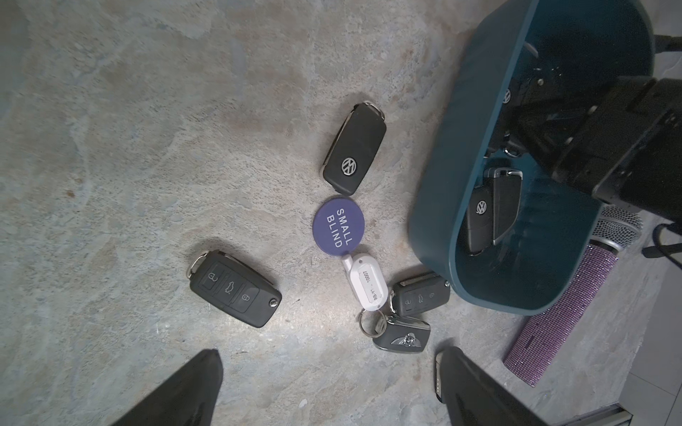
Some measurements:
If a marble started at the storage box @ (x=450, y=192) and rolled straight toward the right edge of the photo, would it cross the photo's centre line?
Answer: No
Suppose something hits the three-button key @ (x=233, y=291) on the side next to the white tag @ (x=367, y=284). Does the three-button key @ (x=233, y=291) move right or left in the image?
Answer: Left
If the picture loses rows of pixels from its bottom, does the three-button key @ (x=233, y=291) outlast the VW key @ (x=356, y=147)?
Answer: No
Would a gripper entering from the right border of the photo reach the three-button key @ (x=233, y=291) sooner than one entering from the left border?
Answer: No
